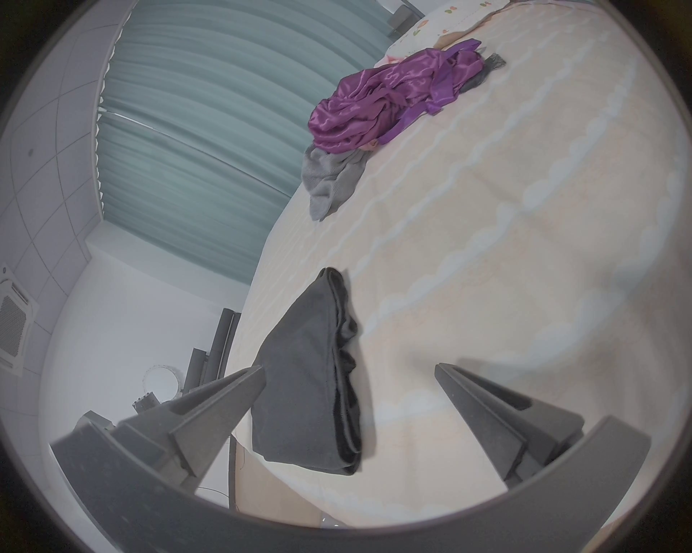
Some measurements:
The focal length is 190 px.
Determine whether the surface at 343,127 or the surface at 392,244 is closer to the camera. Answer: surface at 392,244
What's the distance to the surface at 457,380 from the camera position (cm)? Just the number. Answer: 6.8
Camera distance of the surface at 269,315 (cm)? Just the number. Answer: 47.7
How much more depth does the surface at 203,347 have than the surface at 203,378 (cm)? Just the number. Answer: 26.4
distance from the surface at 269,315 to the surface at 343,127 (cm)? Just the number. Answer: 46.1
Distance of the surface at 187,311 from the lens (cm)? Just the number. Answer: 202.3
